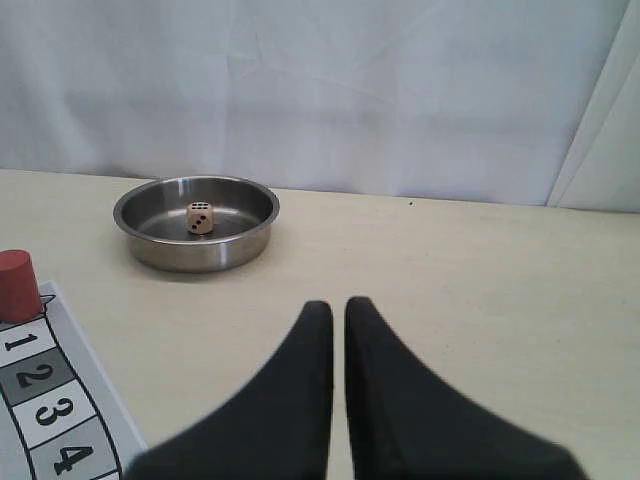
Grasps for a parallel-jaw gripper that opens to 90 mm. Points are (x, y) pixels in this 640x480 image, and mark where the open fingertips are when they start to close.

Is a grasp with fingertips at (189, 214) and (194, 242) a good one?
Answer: Yes

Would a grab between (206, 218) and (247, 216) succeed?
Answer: No

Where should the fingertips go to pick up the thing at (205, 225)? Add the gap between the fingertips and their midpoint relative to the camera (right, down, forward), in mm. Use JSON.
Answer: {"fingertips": [[178, 228], [222, 225]], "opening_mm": 50, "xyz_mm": [-141, 7, 582]}

